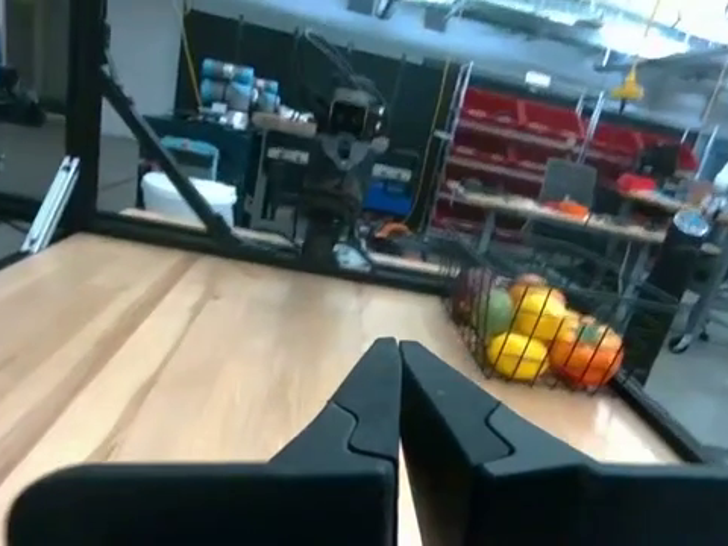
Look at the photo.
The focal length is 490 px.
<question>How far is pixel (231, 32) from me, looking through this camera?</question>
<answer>4.48 m</answer>
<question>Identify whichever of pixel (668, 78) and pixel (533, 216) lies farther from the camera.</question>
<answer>pixel (668, 78)</answer>
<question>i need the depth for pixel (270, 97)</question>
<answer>3.24 m</answer>
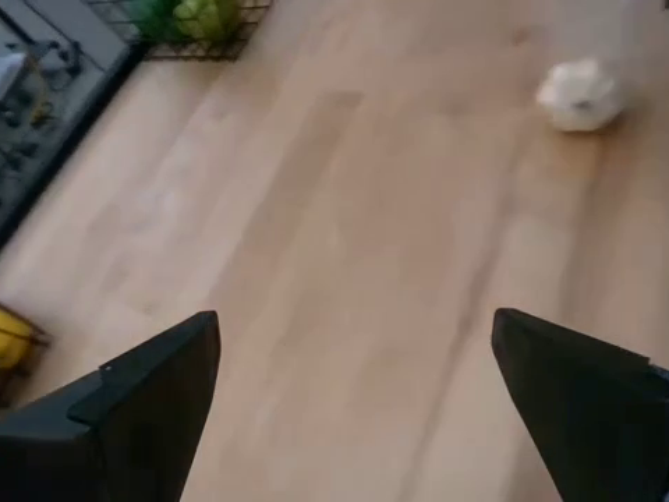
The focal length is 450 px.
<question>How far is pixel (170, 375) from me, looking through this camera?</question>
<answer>0.08 m</answer>
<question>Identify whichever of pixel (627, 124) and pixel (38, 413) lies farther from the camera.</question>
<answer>pixel (627, 124)</answer>
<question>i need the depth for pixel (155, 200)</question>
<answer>0.43 m</answer>
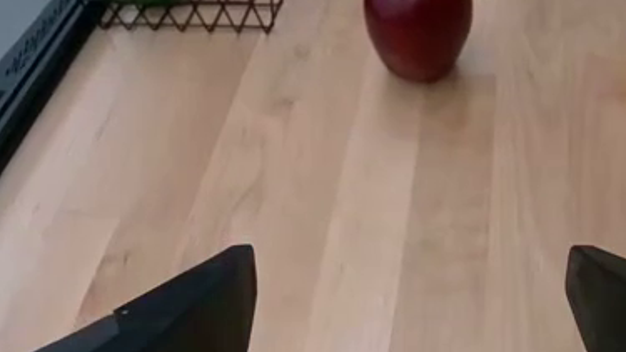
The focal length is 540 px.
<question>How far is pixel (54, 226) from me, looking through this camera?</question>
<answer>0.37 m</answer>
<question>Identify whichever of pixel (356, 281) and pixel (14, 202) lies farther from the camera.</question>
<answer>pixel (14, 202)</answer>
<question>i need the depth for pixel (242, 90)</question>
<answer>0.41 m</answer>
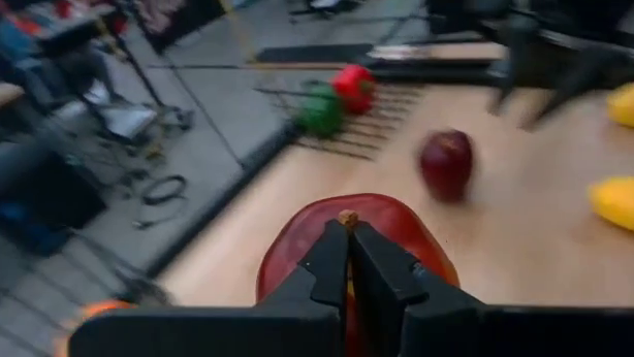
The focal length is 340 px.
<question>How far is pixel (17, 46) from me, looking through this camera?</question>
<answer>2.27 m</answer>
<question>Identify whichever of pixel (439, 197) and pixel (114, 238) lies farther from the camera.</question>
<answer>pixel (114, 238)</answer>
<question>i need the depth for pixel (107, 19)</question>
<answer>2.59 m</answer>
